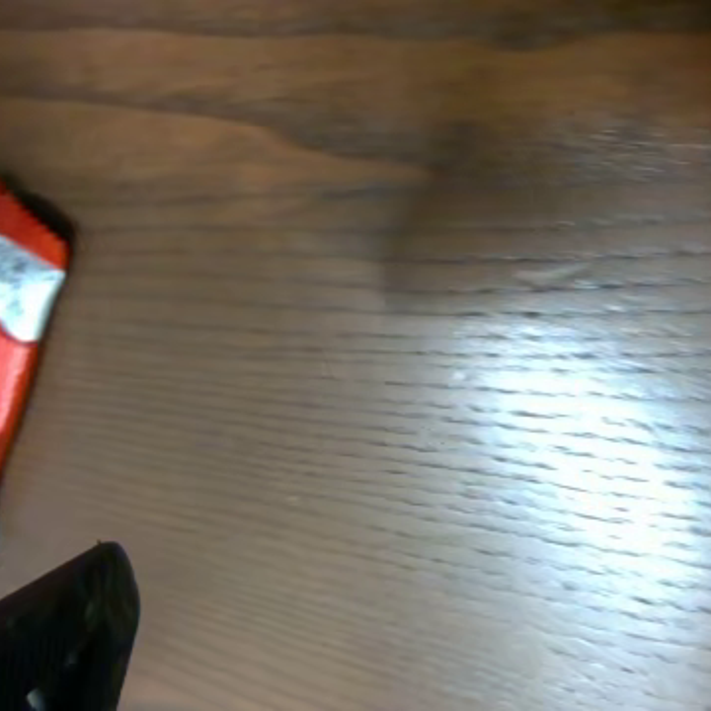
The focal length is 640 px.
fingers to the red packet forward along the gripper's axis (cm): 8.2
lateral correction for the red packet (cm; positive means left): 11.0
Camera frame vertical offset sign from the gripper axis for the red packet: up
